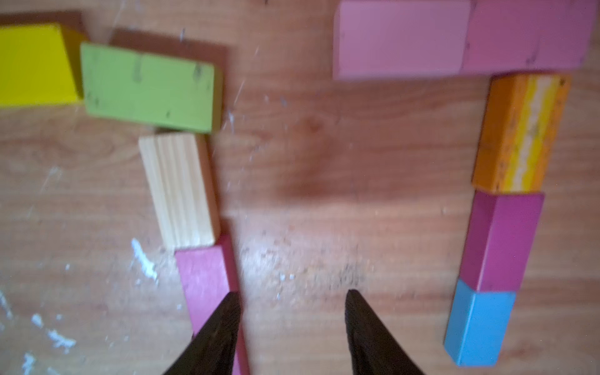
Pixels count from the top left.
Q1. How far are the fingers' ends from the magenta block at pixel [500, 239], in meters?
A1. 0.125 m

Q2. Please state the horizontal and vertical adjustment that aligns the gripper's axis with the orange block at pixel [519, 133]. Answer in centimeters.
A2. 11.6 cm to the right; 6.1 cm up

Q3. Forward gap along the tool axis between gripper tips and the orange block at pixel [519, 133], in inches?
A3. 1.8 in

